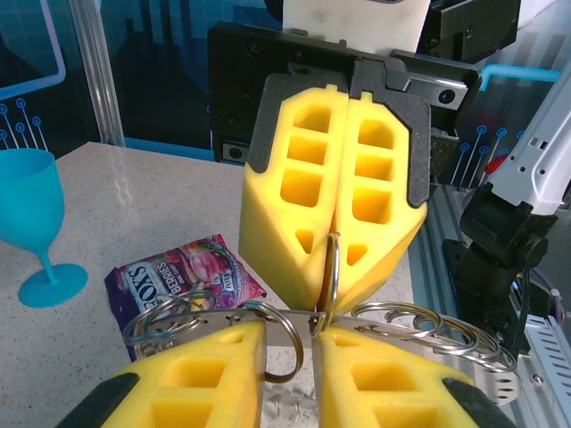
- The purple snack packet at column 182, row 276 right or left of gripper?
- Left.
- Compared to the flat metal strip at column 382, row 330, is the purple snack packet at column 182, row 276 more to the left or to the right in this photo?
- Left.
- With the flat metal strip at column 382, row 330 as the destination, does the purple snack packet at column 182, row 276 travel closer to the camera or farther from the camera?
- Closer.
